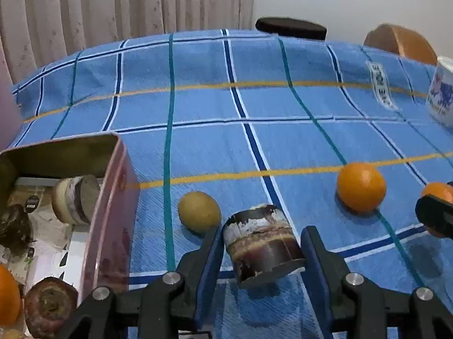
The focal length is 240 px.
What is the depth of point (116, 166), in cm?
13.0
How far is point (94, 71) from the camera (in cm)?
26.3
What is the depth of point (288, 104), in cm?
28.2
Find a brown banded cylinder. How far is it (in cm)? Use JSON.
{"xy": [262, 247], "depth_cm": 9.8}
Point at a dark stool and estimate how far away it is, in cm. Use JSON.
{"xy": [292, 27], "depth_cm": 169.6}
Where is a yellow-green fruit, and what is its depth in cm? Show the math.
Pixel: (199, 212)
Endpoints: (182, 224), (215, 200)
Size in the image = sqrt((215 - 182)^2 + (224 - 200)^2) = 41 px
Actual size: about 2.6 cm
Depth = focal length * actual size / size in the image = 240 * 2.6 / 41 = 15.2 cm
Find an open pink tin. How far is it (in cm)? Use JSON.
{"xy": [116, 175], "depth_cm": 12.9}
